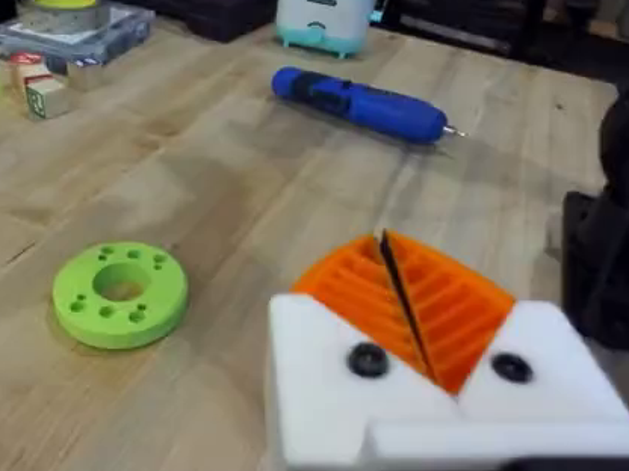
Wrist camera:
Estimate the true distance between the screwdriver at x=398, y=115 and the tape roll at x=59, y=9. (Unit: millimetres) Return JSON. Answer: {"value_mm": 421}
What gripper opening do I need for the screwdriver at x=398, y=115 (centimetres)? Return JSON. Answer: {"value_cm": 4.3}
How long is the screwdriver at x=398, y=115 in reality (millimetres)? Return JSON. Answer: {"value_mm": 233}
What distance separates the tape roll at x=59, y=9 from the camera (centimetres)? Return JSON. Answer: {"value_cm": 66.5}
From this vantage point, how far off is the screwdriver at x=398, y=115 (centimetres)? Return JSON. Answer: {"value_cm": 59.2}
